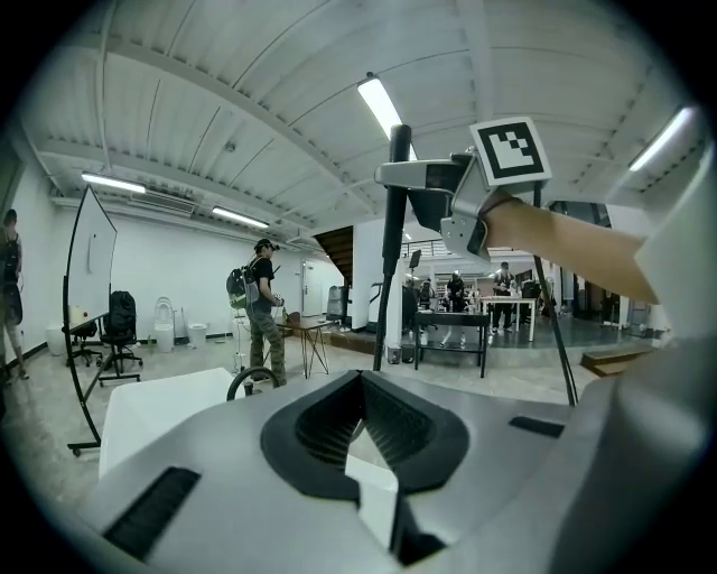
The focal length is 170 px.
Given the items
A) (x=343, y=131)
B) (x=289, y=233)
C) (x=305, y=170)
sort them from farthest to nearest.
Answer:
1. (x=289, y=233)
2. (x=305, y=170)
3. (x=343, y=131)

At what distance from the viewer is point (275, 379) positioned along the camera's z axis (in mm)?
555

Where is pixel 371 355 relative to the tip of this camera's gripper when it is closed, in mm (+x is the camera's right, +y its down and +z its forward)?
(260, 1225, 2920)

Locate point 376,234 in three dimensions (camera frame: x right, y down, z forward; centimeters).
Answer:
(46.6, -122.5, 384.7)

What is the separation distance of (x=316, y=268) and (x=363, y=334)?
3135 millimetres

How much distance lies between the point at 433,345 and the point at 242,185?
13.742 ft

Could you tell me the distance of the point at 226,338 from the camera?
11.763ft

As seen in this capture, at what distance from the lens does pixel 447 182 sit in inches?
6.02

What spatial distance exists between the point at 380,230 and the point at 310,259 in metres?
2.738

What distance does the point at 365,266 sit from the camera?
374.0 centimetres

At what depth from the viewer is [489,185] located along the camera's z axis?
0.121m

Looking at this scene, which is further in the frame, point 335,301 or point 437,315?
point 335,301

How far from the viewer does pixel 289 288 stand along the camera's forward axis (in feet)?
17.432

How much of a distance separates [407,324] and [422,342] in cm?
125.0

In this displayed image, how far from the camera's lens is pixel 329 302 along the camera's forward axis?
5.054 meters

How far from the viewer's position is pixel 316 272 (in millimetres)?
5696

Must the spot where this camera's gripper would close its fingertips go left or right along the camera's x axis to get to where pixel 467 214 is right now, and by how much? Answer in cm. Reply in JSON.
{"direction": "right", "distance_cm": 10.7}

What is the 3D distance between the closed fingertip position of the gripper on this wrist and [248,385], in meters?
0.922

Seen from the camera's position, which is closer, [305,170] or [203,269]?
[305,170]

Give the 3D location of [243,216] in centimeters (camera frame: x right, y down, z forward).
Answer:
(-224.9, -140.2, 287.7)

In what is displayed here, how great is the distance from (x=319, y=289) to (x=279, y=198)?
131.07 inches

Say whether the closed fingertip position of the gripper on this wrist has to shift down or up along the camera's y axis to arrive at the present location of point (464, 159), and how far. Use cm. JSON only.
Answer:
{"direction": "up", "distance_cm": 18.2}

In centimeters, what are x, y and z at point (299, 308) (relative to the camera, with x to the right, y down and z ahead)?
(-195.5, 73.6, 561.6)

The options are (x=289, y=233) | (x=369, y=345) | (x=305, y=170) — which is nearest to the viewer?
(x=305, y=170)

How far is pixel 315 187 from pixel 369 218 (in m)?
1.226

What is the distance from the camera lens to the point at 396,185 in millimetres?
190

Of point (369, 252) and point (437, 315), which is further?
point (369, 252)
